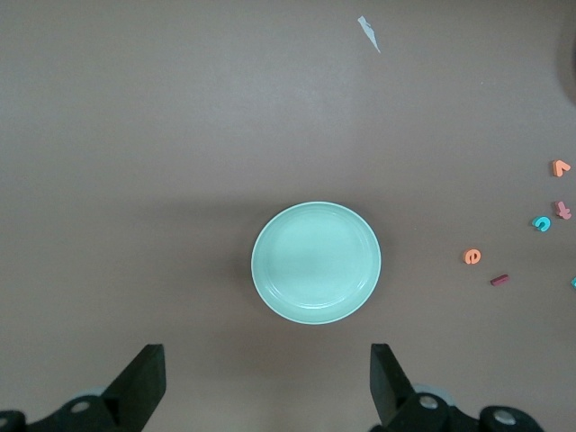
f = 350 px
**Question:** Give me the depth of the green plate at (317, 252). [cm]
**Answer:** 54.7

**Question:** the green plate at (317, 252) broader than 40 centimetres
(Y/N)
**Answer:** N.

